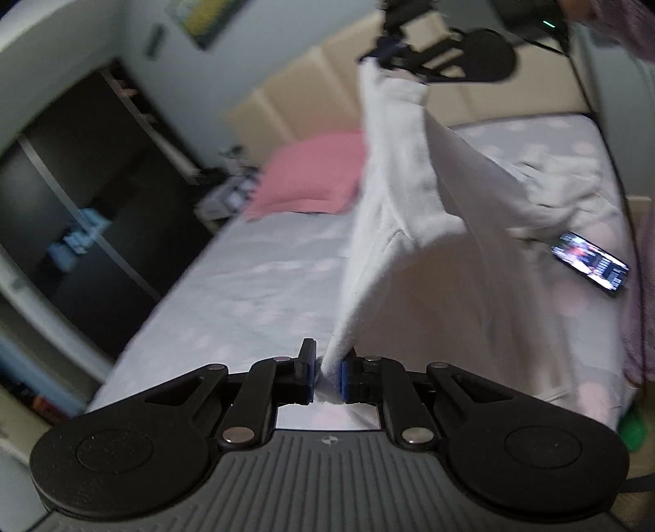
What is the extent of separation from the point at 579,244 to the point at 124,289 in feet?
8.66

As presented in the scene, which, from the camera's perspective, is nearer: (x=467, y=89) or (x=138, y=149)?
(x=467, y=89)

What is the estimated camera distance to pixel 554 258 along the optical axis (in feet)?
1.41

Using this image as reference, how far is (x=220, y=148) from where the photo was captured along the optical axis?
2.10 m

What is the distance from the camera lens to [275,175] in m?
1.29

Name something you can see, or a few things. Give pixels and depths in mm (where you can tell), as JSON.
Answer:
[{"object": "white fleece garment", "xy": [401, 229]}, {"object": "padded headboard", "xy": [307, 90], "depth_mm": 1189}, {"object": "lit phone", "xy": [590, 266], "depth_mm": 367}, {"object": "bed", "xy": [246, 295], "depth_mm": 963}, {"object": "pink pillow", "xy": [315, 176], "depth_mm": 1103}, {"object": "purple fuzzy garment", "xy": [649, 287]}]

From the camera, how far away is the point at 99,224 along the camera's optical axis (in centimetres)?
185.3

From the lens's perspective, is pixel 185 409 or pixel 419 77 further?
pixel 419 77

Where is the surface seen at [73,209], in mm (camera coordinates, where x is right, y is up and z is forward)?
(-1965, 489, 1686)

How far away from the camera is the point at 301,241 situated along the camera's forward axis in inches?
39.94

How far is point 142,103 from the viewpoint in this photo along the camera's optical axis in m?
1.99

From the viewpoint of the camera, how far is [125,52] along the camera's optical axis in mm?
1594

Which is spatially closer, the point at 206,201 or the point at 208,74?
the point at 208,74

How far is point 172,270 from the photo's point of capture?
2.28 m

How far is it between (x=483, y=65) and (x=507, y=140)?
758 mm

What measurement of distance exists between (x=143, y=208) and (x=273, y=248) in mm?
1681

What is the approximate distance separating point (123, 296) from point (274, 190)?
168.6 cm

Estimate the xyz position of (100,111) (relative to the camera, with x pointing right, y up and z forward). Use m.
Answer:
(-1.877, 1.323, 1.707)
